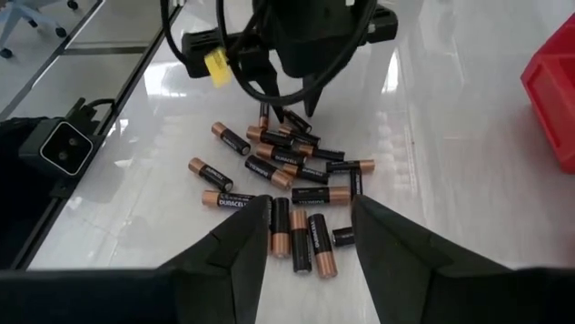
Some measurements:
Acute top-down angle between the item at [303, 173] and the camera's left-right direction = 22 deg
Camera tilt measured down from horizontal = 56 deg
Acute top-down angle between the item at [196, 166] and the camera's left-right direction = 35 deg
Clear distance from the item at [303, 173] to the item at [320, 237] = 3.3 cm
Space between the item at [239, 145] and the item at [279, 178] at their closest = 1.2 cm
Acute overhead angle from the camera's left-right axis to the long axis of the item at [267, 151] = 25 deg
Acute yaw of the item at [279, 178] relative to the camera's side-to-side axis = 36 deg
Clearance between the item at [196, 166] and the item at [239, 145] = 2.8 cm
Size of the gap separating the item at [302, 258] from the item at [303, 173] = 3.2 cm
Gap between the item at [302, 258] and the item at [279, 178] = 2.5 cm
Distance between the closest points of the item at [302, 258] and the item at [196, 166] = 6.3 cm
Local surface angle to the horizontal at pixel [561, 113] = 90 deg
